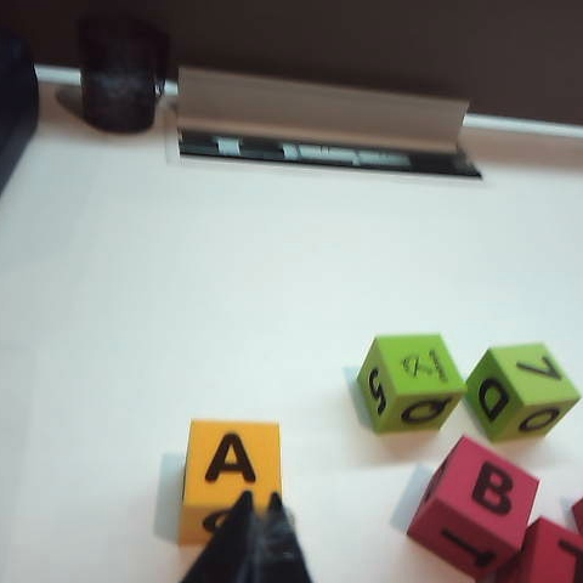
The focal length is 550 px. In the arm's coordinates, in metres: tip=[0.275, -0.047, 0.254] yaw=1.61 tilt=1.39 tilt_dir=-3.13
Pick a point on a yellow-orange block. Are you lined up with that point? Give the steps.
Yellow-orange block: at (233, 456)
Going straight down, the gripper lands: below the image
Gap right in the image ≈ -0.007 m
Gap up in the image ≈ 0.123 m
Image right, in the arm's axes = (cos(yaw), sin(yaw)) = (cos(1.61), sin(1.61)) = (-0.039, 0.999)
Image up, in the arm's axes = (-sin(yaw), cos(yaw)) = (-0.999, -0.039)
Move = gap right · image right + gap up · image up = -0.007 · (-0.039, 0.999) + 0.123 · (-0.999, -0.039) = (-0.123, -0.012) m
New position = tip + move = (0.275, -0.047) + (-0.123, -0.012) = (0.152, -0.059) m
Length of the move = √((-0.123)² + (-0.012)²) = 0.124 m
Lined up (within 0.02 m)? 0.124 ≥ 0.02, so no
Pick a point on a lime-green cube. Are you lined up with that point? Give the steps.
Lime-green cube: at (412, 383)
Going straight down, the gripper lands: below the image
Gap right in the image ≈ 0.102 m
Gap up in the image ≈ 0.194 m
Image right, in the arm's axes = (cos(yaw), sin(yaw)) = (cos(1.61), sin(1.61)) = (-0.039, 0.999)
Image up, in the arm's axes = (-sin(yaw), cos(yaw)) = (-0.999, -0.039)
Move = gap right · image right + gap up · image up = 0.102 · (-0.039, 0.999) + 0.194 · (-0.999, -0.039) = (-0.198, 0.094) m
New position = tip + move = (0.275, -0.047) + (-0.198, 0.094) = (0.077, 0.047) m
Length of the move = √((-0.198)² + 0.094²) = 0.219 m
Lined up (within 0.02 m)? 0.219 ≥ 0.02, so no
